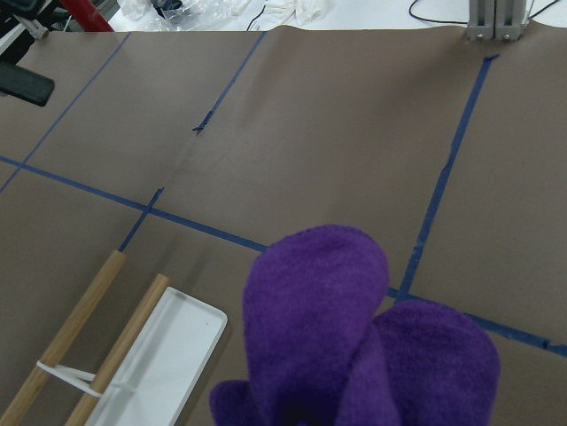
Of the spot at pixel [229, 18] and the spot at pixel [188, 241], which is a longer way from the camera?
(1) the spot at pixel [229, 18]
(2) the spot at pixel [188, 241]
(1) the spot at pixel [229, 18]

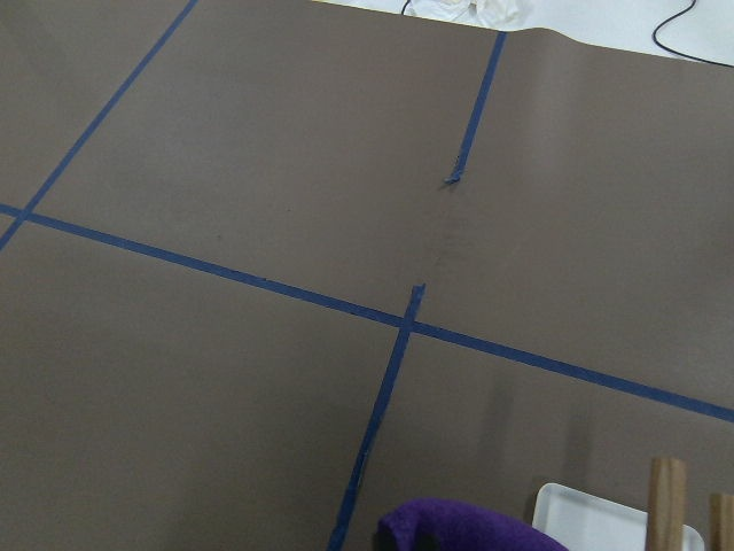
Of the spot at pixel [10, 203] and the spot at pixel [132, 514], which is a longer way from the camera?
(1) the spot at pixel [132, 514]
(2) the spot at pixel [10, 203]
(2) the spot at pixel [10, 203]

